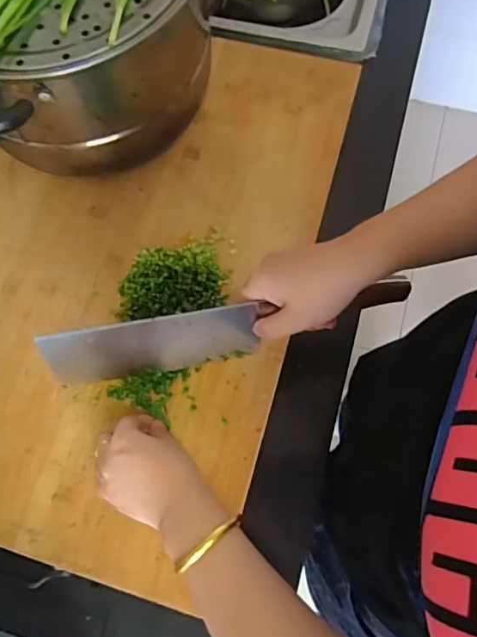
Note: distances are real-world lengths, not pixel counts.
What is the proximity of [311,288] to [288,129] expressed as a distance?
0.279 m

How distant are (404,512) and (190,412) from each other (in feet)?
0.684

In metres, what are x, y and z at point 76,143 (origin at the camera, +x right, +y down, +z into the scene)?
(-0.155, -0.165, 0.482)

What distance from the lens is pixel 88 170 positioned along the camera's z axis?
0.529m

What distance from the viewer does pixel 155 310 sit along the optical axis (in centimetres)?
49.6

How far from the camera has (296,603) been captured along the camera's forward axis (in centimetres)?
33.1

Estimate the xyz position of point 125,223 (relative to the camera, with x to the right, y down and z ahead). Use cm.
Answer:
(-12.3, -10.0, 54.4)

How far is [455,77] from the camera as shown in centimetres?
138.9

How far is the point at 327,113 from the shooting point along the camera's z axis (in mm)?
584

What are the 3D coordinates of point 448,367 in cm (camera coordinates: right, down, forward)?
(20.0, 4.9, 50.2)

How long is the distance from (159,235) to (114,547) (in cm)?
30.5

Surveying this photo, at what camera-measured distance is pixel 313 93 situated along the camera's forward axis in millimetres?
598

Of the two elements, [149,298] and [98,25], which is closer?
[98,25]

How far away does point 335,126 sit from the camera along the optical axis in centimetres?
57.5

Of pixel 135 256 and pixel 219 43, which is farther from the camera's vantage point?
pixel 219 43

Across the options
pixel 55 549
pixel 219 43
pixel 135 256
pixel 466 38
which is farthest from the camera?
pixel 466 38

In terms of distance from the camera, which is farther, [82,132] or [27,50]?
[82,132]

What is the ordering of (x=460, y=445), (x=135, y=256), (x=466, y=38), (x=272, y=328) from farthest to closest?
(x=466, y=38)
(x=135, y=256)
(x=272, y=328)
(x=460, y=445)

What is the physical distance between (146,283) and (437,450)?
1.105 ft

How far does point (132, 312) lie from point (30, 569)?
0.810 feet

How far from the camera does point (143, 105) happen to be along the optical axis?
0.469 metres

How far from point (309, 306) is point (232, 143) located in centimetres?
27.8

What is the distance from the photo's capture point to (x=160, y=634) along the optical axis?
17.43 inches
